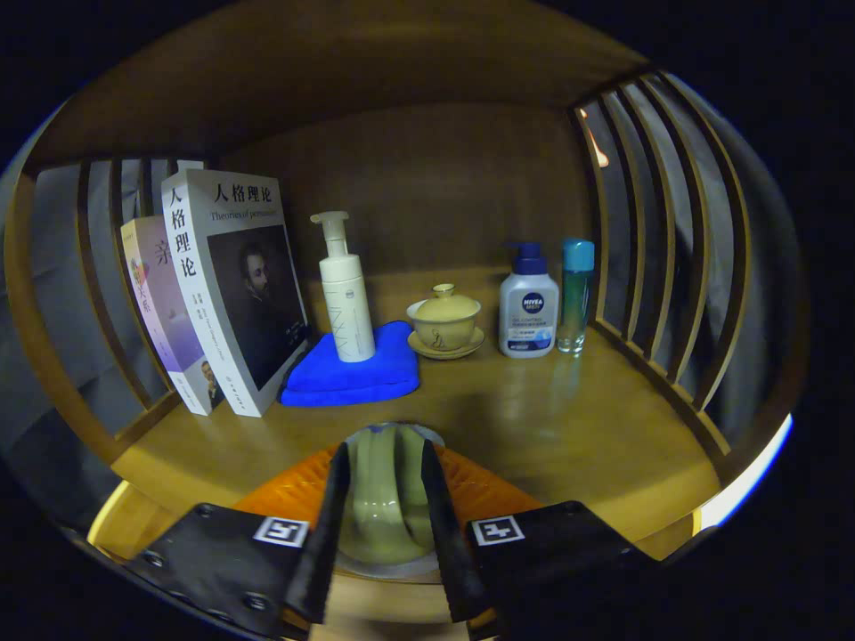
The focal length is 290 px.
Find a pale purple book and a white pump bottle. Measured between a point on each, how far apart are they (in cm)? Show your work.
Pale purple book: pixel (160, 311), depth: about 20.7 cm
White pump bottle: pixel (346, 295), depth: about 28.3 cm
Offset across the image: about 16.9 cm
Depth offset = 28.3 - 20.7 = 7.6 cm
Total distance = sqrt(offset across the image^2 + depth offset^2) = sqrt(16.9^2 + 7.6^2) = 18.5 cm
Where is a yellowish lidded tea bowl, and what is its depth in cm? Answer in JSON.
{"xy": [444, 320], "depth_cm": 28.2}
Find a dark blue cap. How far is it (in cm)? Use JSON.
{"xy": [529, 266], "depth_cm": 24.7}
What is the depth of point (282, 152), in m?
0.31
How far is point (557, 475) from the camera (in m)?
0.15
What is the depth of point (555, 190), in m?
0.28
